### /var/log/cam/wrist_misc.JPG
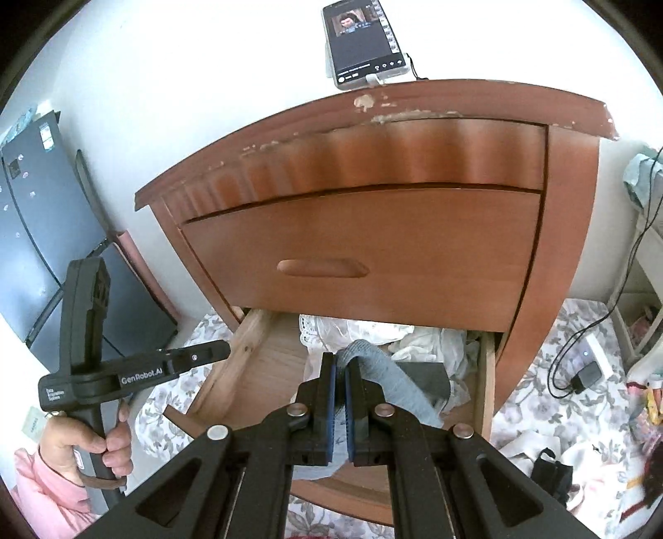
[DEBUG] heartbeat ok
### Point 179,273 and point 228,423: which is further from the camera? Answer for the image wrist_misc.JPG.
point 179,273

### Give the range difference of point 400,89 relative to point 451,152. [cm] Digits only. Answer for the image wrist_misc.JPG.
-3.3

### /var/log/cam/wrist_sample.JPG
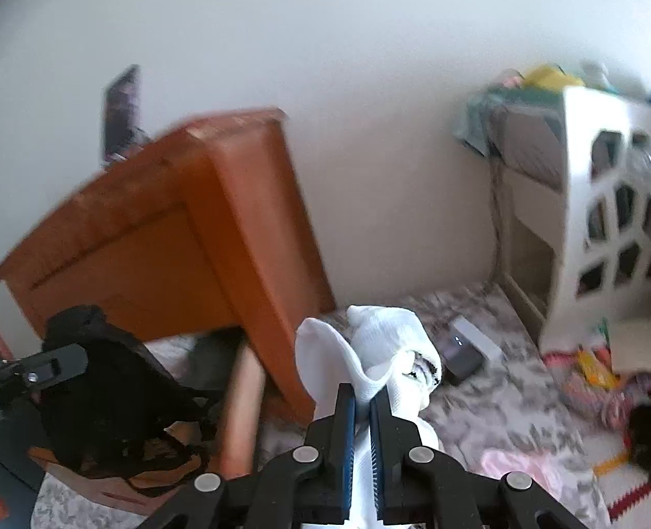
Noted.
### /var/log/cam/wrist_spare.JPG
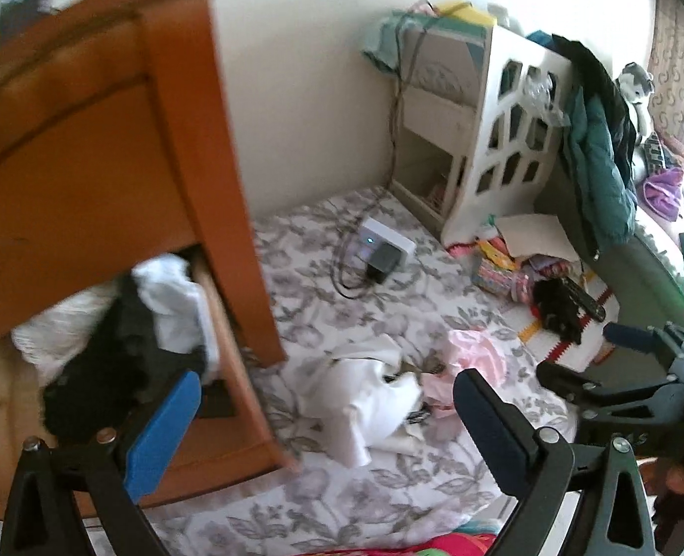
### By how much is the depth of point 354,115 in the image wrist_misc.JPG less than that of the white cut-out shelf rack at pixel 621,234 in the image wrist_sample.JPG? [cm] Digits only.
25.9

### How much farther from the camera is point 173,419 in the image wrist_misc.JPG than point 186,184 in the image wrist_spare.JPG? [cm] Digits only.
4.8

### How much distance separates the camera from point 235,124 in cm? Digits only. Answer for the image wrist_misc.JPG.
51.0

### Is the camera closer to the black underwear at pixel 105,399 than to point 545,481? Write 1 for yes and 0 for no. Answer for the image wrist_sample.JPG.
1

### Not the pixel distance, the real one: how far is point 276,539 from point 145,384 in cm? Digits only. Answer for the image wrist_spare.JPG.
26.9

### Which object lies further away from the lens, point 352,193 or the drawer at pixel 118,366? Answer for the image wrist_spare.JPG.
point 352,193

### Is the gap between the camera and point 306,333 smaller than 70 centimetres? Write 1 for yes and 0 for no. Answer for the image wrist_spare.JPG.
1

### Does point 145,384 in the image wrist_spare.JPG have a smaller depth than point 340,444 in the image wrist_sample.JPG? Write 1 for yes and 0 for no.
0

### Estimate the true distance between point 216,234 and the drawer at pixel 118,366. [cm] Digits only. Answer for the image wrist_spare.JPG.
16.1

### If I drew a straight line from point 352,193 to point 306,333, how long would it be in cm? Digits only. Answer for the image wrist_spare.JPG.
39.0

